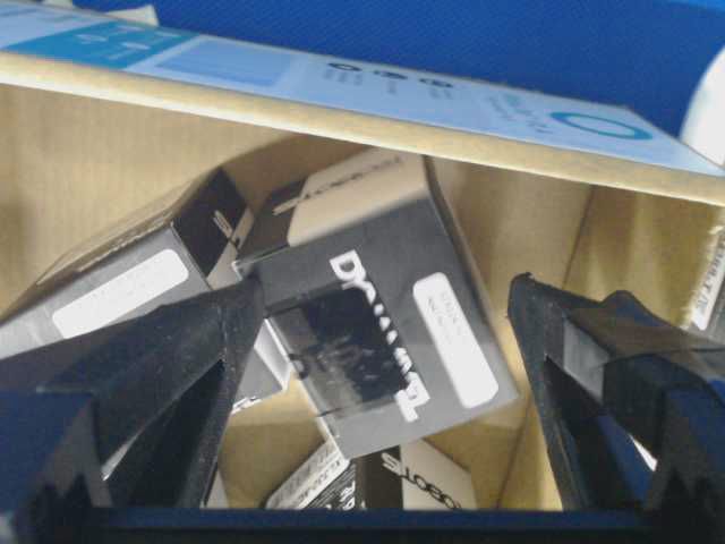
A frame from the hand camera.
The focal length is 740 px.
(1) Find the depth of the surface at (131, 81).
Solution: 13.6 cm
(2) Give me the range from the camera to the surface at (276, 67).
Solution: 16.8 cm
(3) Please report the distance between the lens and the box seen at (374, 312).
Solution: 16.5 cm
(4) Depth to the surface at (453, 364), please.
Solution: 17.0 cm
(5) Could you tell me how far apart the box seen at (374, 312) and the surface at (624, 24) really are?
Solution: 10.3 cm
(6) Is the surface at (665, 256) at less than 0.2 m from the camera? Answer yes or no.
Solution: Yes
